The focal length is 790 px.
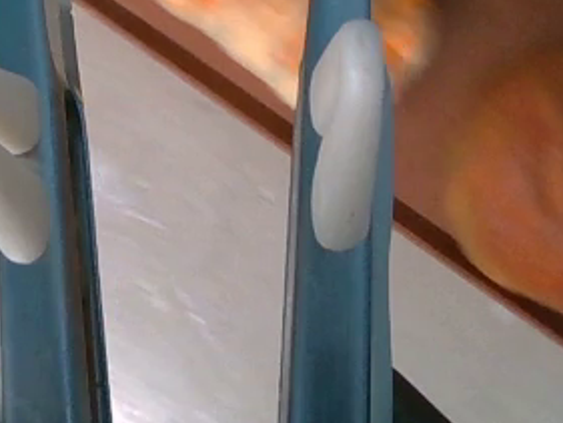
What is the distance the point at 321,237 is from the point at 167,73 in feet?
0.765

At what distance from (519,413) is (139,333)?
14.7 cm

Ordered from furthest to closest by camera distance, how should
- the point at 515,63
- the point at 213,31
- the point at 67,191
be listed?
the point at 515,63
the point at 213,31
the point at 67,191

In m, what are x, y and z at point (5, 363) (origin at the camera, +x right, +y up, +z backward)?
(-0.028, -0.015, -0.077)

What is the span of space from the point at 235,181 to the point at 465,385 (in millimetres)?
115

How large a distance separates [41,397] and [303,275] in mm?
28

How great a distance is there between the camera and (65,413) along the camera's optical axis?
7.6 centimetres

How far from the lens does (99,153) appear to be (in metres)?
0.305

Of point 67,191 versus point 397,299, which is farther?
point 397,299

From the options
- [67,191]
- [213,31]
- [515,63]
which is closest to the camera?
[67,191]

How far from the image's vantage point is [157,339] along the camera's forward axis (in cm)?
31.2

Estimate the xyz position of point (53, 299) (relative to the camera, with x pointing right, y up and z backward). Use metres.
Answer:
(-0.023, -0.009, -0.079)

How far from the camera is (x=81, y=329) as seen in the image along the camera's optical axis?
80 millimetres

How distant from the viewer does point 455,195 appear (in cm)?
27.8

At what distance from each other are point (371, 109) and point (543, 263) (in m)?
0.199

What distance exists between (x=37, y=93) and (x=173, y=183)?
0.221m

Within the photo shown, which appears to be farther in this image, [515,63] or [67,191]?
[515,63]

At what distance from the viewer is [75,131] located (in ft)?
0.289

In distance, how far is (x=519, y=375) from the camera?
0.312 m

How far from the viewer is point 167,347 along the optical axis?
31.2 cm

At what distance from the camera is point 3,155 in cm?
7.9

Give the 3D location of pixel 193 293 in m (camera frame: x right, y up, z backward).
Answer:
(-0.035, -0.032, -0.310)
